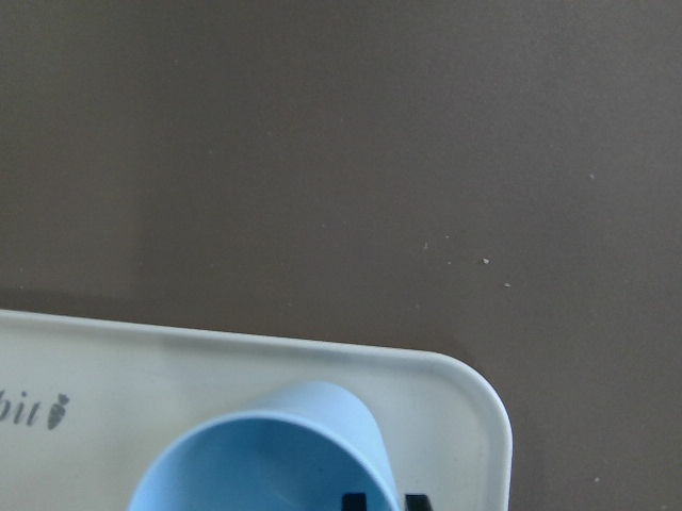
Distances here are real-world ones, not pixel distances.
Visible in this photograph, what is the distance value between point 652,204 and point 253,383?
180 mm

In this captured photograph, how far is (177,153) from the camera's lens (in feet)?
0.721

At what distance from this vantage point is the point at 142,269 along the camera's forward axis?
22.0cm

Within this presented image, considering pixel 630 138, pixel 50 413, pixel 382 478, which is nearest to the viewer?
pixel 382 478

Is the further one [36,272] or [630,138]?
[36,272]

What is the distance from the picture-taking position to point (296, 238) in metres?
0.213

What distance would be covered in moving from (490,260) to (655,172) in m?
0.074

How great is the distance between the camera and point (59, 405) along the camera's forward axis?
0.726 feet

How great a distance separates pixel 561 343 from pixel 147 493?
0.173 meters

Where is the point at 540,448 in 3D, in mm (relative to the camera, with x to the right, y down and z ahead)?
(81, 79, 200)

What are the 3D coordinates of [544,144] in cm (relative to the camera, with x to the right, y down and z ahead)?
(8.3, -4.5, 20.3)

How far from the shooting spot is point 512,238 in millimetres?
203

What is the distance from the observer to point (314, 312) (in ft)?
0.693

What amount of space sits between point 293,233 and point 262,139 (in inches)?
1.71

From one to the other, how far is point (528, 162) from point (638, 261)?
59 mm

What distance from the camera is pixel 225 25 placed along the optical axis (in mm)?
219

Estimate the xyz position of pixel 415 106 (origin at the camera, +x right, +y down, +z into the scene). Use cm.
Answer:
(3.1, -6.2, 20.9)

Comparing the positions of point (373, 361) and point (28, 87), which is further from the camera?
point (28, 87)

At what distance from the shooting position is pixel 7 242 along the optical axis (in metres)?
0.227

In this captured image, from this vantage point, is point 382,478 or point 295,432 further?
point 295,432

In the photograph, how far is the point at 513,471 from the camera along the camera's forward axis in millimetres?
201

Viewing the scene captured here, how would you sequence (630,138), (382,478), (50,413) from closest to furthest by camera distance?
(382,478) < (630,138) < (50,413)

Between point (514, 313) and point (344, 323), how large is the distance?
0.230 feet
